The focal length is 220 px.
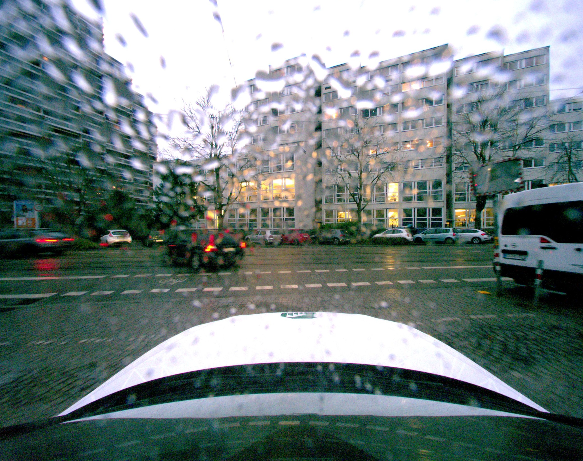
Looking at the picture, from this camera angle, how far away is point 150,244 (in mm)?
18168

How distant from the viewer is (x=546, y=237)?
4.78 m

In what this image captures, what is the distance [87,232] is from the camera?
924 inches

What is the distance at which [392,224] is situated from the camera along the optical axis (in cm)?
3174

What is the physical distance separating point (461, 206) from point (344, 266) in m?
32.3

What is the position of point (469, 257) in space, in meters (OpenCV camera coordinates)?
(8.83, 1.42, 11.11)

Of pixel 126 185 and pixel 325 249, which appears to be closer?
pixel 325 249

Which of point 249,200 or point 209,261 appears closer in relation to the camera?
point 209,261

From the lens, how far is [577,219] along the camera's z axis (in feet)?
14.0

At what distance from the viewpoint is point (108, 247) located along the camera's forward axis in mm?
18108

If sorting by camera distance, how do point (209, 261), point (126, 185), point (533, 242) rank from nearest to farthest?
point (533, 242)
point (209, 261)
point (126, 185)

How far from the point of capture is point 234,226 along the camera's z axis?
29265 mm

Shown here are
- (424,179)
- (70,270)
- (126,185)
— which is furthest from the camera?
(126,185)

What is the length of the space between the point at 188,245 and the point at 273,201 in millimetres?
20985

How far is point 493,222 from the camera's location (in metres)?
5.09

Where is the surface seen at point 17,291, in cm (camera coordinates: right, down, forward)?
(-770, 171, 605)

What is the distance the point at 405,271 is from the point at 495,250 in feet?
8.80

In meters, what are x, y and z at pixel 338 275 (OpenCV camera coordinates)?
(1.47, 1.55, 7.46)

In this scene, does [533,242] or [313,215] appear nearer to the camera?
[533,242]

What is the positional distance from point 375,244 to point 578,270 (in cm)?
1544

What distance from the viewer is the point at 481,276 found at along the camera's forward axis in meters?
7.16

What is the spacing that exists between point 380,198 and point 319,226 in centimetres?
1031

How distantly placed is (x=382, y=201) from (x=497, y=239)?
91.7 feet
